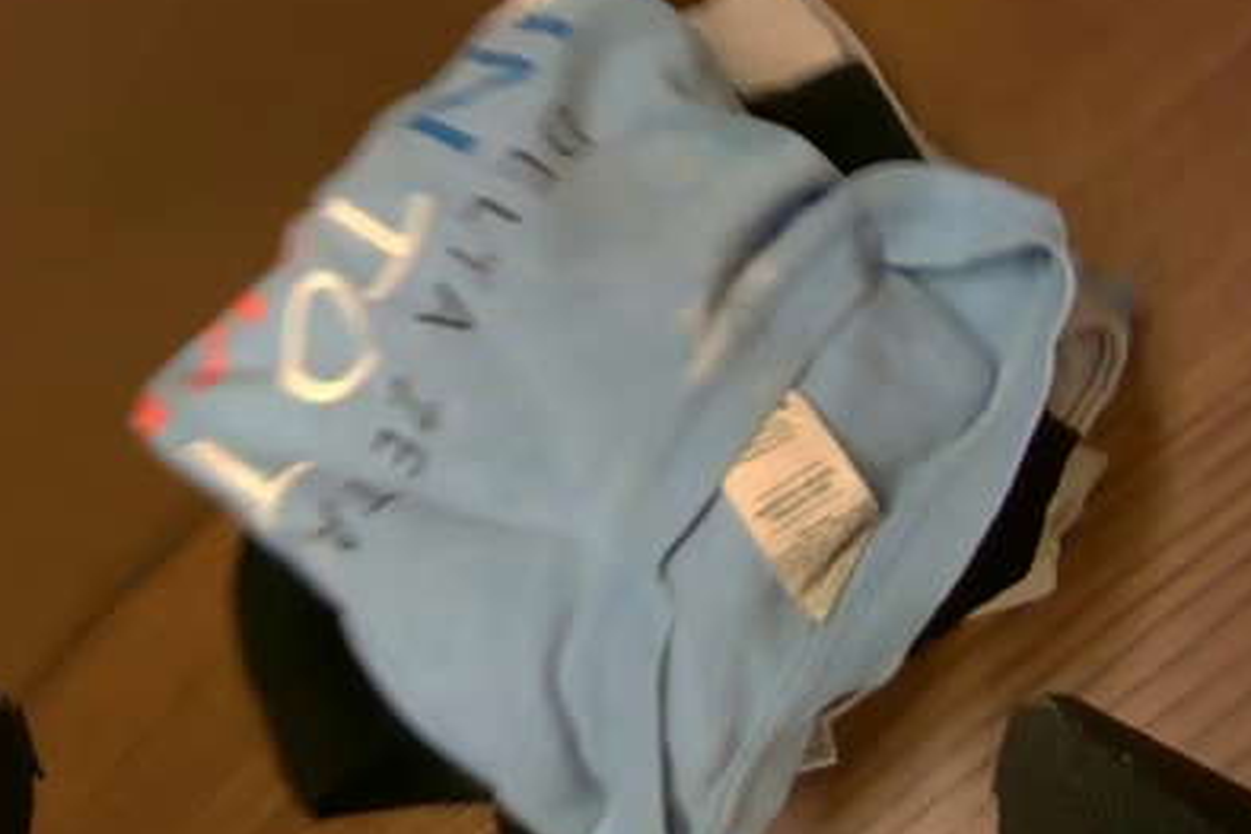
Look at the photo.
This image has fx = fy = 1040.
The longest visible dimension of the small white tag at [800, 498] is 4 centimetres.
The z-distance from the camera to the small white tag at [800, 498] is 23 centimetres.
